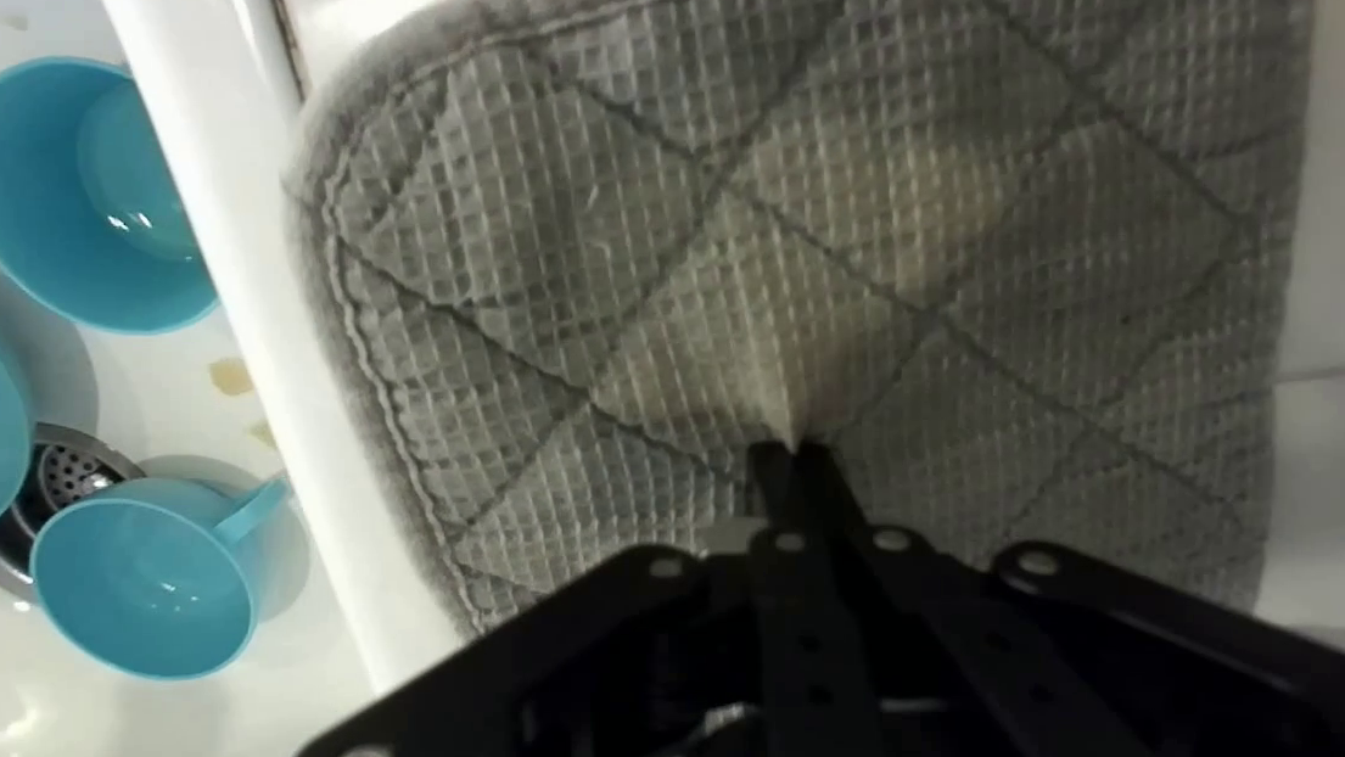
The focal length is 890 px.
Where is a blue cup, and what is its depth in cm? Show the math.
Pixel: (145, 565)
Edge pixels: (34, 577), (262, 579)
Apparent size = √((262 − 34)² + (579 − 577)²) = 228 px
Actual size ≈ 10.1 cm
Depth = focal length × actual size / apparent size = 890 × 10.1 / 228 = 39.4 cm
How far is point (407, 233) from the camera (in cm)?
14.5
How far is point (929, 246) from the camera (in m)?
0.16
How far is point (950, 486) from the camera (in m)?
0.18
